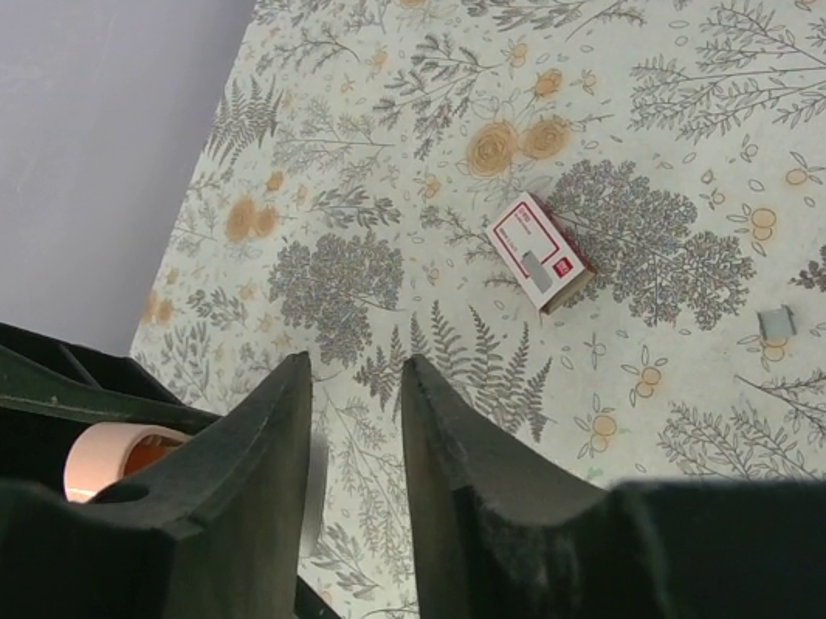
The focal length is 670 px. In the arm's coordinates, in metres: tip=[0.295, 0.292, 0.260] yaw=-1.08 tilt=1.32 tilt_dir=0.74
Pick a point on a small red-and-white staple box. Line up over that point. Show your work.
Small red-and-white staple box: at (541, 255)
Going straight down, the gripper lands at: (721, 449)
Gap right in the image ~ -0.073 m
Gap up in the image ~ 0.116 m
Image right, in the arm's axes = (cos(yaw), sin(yaw)) = (cos(-1.08), sin(-1.08)) = (0.471, -0.882)
Image up, in the arm's axes = (-sin(yaw), cos(yaw)) = (0.882, 0.471)
Move = gap right * image right + gap up * image up = -0.073 * (0.471, -0.882) + 0.116 * (0.882, 0.471) = (0.068, 0.119) m
Target = tip + move = (0.295, 0.292) + (0.068, 0.119) = (0.363, 0.411) m
Length of the move = sqrt(0.068**2 + 0.119**2) = 0.137 m
Lined up before the move (within 0.02 m)? 0.137 >= 0.02, so no
